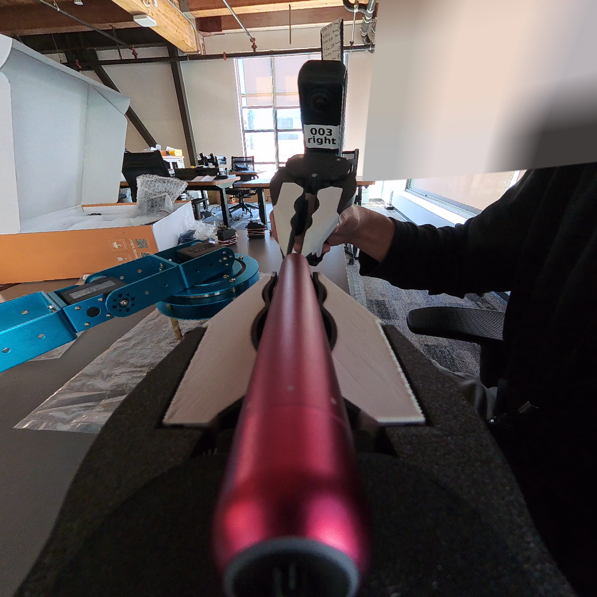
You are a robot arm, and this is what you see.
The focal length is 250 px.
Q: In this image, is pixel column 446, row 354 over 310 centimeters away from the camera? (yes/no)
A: No
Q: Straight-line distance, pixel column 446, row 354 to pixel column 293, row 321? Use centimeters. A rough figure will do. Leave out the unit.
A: 153
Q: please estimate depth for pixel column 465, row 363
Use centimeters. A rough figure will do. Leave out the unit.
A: 130
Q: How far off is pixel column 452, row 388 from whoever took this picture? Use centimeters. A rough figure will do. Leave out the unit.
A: 7
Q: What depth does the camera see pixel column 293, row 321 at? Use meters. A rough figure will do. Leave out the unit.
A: 0.08
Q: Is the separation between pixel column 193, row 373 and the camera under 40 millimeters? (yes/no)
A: No
